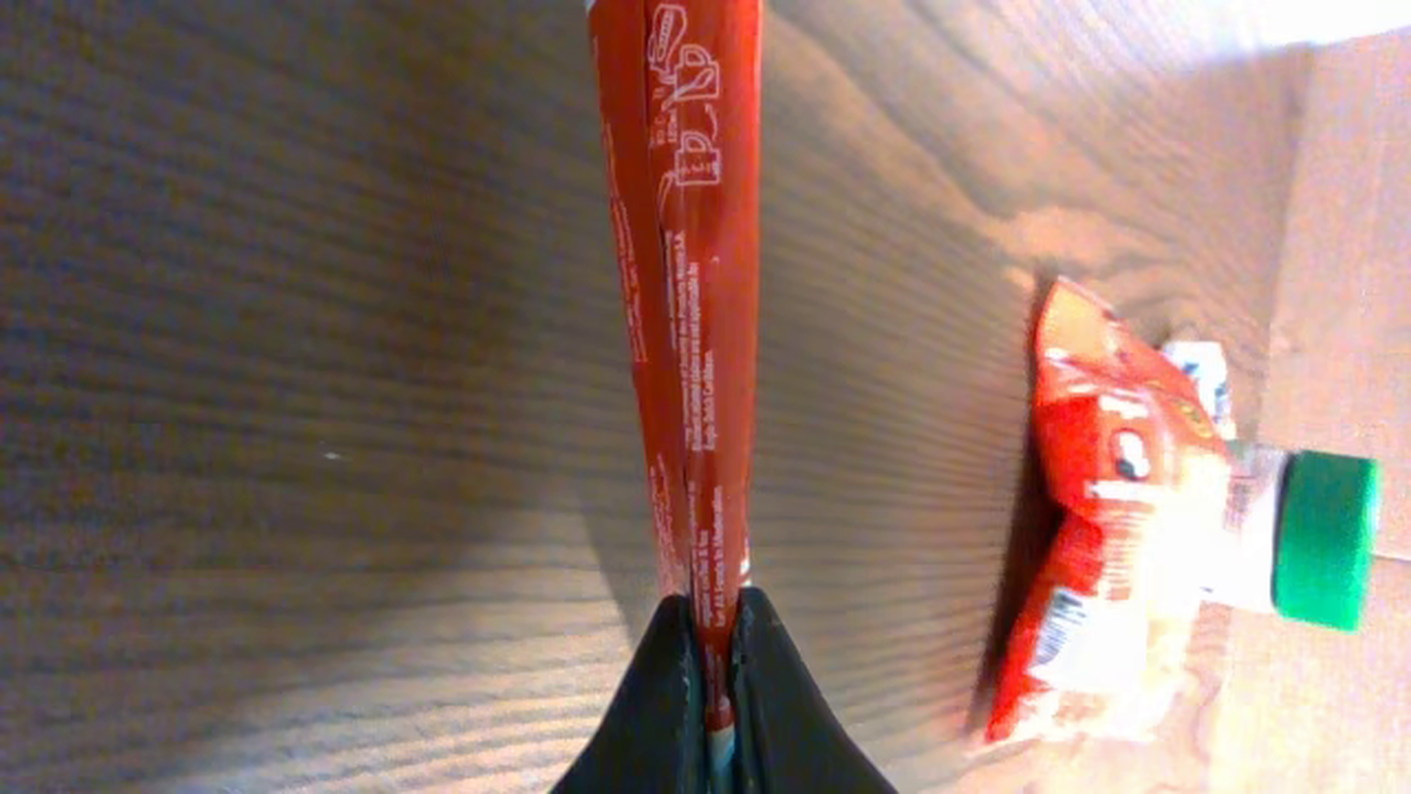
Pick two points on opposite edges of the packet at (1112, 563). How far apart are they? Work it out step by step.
Physical size ≈ 14.6 cm
Edges: (1091, 735), (1140, 341)
Apparent size = √((1140 - 1091)² + (735 - 341)²) = 397 px
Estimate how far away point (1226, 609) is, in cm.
54.3
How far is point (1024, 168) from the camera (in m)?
0.23
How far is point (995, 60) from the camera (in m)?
0.21
